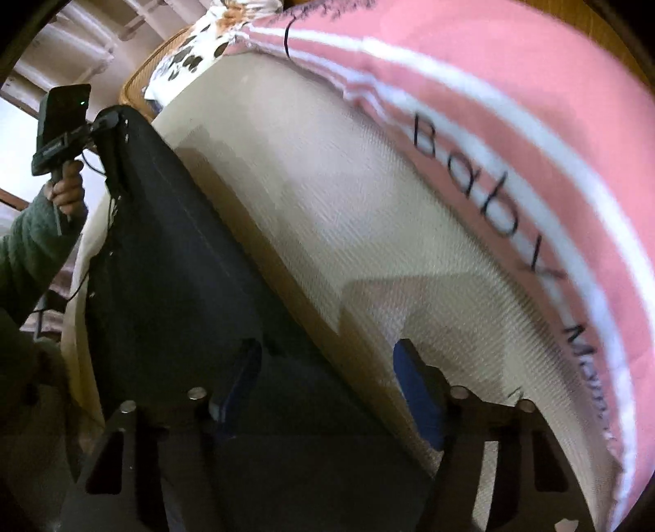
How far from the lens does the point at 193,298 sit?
6.73 inches

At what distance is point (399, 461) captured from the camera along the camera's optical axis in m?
0.106

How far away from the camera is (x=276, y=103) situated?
0.217 metres

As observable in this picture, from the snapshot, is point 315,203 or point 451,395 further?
point 315,203

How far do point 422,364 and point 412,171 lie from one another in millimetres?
118

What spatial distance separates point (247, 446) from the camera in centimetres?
12.9

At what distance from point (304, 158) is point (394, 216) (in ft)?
0.291

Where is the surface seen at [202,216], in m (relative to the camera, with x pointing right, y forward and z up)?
(-0.072, 0.133, 0.036)

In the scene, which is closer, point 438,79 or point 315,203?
point 438,79

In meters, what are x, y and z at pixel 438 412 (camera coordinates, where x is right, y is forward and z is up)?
(0.036, 0.067, -0.043)

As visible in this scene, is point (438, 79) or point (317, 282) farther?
point (317, 282)

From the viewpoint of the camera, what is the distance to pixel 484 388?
0.104 meters

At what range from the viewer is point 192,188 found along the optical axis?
5.36 inches

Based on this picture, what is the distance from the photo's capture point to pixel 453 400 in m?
0.069

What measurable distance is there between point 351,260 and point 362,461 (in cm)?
11.8

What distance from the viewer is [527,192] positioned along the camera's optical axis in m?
0.065

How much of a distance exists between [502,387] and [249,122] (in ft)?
1.019

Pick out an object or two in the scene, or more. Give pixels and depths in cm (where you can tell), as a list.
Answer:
- woven cover (327, 204): 16.4 cm
- dark fabric (184, 266)
